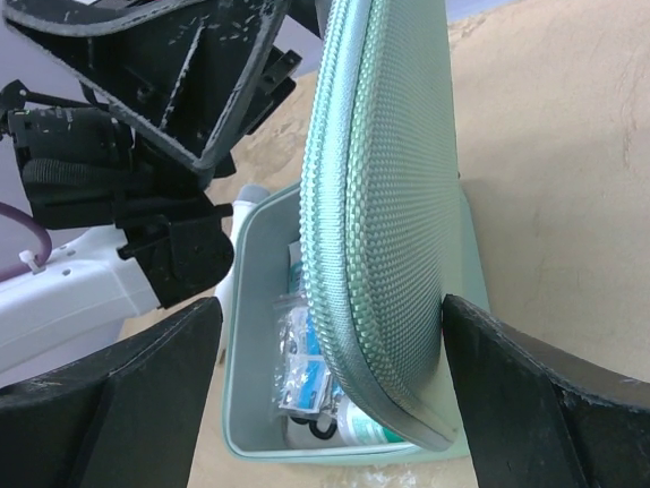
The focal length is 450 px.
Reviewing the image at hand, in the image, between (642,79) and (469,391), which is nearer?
(469,391)

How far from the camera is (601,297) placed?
308 millimetres

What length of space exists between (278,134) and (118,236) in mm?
409

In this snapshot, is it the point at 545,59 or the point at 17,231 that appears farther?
the point at 17,231

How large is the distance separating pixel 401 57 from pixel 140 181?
0.693ft

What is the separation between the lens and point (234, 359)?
41.1 centimetres

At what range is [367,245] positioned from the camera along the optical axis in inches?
3.90

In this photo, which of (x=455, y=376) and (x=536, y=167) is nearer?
(x=455, y=376)

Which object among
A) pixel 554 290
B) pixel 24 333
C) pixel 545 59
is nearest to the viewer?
pixel 24 333

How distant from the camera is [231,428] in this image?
1.257ft

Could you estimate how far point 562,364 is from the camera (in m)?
0.085

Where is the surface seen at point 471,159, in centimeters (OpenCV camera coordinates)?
(14.1, -8.1, 42.6)

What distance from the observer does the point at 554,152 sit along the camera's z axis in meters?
0.373

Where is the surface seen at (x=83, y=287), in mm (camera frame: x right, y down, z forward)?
(-156, 28, 288)

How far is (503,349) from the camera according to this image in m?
0.095

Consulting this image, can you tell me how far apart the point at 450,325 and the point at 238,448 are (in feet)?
0.969

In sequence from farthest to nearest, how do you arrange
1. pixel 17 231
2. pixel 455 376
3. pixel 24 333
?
pixel 17 231 → pixel 24 333 → pixel 455 376

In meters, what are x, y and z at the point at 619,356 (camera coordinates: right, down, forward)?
(0.196, 0.074, 0.288)

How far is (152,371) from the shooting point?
9.4 centimetres

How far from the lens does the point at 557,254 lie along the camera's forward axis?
0.339 metres

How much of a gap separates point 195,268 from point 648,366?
306mm

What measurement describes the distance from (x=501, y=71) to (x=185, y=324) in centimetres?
43.6

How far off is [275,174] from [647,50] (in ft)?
1.426
